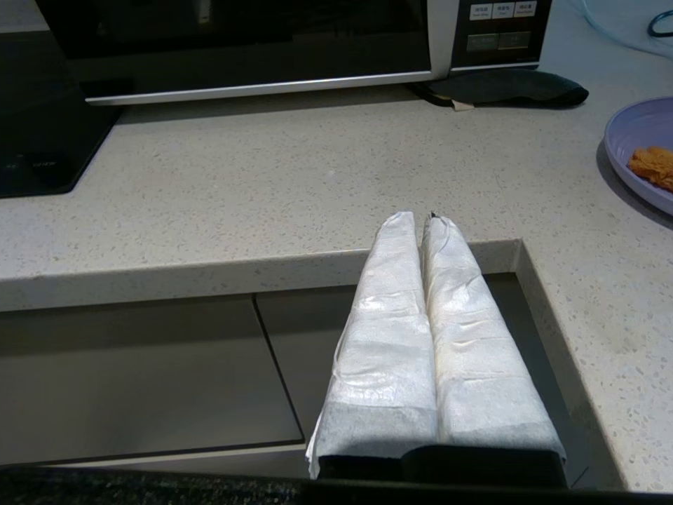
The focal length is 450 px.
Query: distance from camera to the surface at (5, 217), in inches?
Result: Approx. 17.0 inches
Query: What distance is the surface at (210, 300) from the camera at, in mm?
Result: Approx. 405 millimetres
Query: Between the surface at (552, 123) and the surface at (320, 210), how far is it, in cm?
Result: Approx. 25.1 centimetres
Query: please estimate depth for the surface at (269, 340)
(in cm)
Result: Approx. 45.1 centimetres
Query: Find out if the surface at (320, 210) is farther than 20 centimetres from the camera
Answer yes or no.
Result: Yes
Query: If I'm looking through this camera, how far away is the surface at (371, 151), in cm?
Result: Approx. 43.6 centimetres
